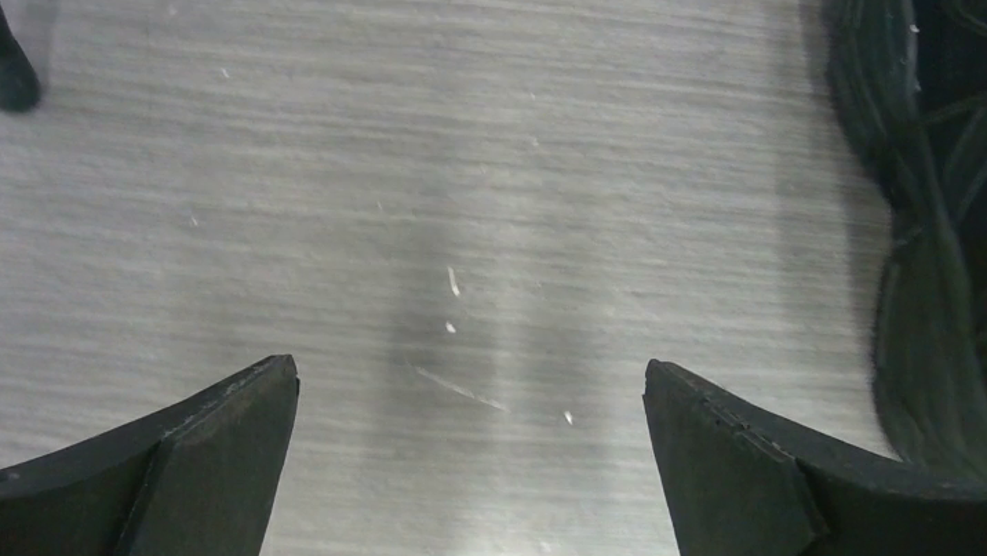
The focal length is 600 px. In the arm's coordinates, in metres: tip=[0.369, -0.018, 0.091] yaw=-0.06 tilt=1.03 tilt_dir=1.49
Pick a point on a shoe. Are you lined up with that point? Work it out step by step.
Shoe: pixel (949, 35)
Going straight down, the gripper lands at: (463, 382)
Offset right in the image ~ 0.150 m
Offset up in the image ~ 0.106 m
Image right, in the arm's axes = (cos(yaw), sin(yaw)) = (cos(-0.06), sin(-0.06)) = (0.998, -0.060)
Image up, in the arm's axes = (-sin(yaw), cos(yaw)) = (0.060, 0.998)
Move = offset right * image right + offset up * image up = 0.150 * (0.998, -0.060) + 0.106 * (0.060, 0.998) = (0.156, 0.097) m
Target = tip + move = (0.369, -0.018) + (0.156, 0.097) = (0.525, 0.079) m
Distance to move = sqrt(0.156**2 + 0.097**2) = 0.184 m
Lined up (within 0.02 m)? 0.184 >= 0.02, so no
